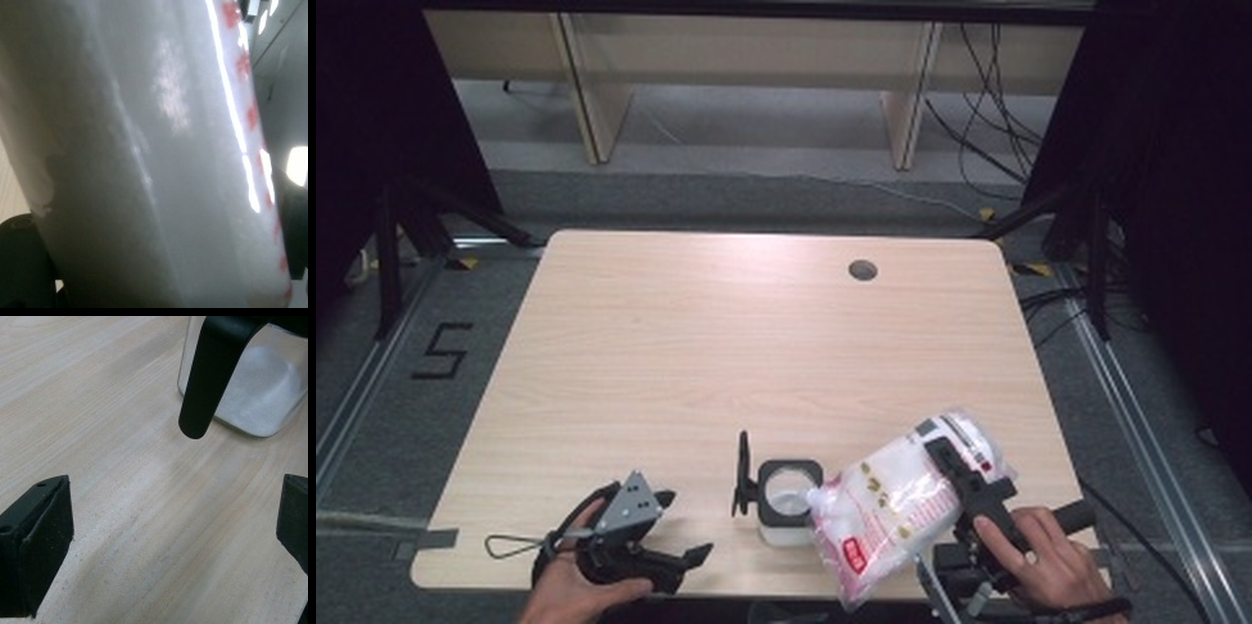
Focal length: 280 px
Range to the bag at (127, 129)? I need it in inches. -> roughly 2.0 inches
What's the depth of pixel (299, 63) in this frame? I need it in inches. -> roughly 102.5 inches
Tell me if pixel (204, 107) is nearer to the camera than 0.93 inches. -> no
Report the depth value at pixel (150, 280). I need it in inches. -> roughly 2.4 inches
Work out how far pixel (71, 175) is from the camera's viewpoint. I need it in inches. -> roughly 2.1 inches
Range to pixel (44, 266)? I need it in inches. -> roughly 2.4 inches
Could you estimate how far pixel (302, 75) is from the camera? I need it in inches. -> roughly 101.2 inches
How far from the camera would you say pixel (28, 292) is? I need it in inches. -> roughly 2.1 inches
